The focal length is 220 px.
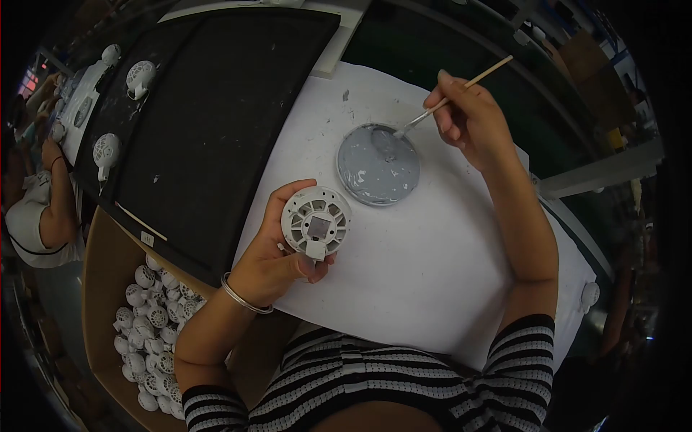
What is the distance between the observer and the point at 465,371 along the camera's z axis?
263 millimetres

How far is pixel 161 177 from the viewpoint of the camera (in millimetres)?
240

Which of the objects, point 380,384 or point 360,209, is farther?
point 360,209

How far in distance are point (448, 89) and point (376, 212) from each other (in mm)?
160

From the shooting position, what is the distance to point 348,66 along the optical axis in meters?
0.272

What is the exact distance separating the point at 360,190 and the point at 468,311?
0.738ft

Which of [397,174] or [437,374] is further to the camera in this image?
[397,174]

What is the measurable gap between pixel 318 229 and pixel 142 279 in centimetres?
57.3

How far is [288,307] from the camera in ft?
0.801

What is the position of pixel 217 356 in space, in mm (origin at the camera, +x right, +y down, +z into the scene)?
(-149, 179, 215)

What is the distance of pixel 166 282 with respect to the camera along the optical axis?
468 mm

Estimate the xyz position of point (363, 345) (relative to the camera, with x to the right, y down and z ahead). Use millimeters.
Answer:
(47, 199, 302)

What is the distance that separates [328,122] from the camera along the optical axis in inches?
10.37

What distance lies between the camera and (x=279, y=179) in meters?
0.257

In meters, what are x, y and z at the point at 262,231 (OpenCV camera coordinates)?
(-0.063, 0.013, 0.191)

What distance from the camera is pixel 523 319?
0.535 feet

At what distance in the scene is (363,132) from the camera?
25.2cm

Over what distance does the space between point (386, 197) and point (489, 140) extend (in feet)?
0.428

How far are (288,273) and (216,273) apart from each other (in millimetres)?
106

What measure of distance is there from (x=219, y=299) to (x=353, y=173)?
0.203m
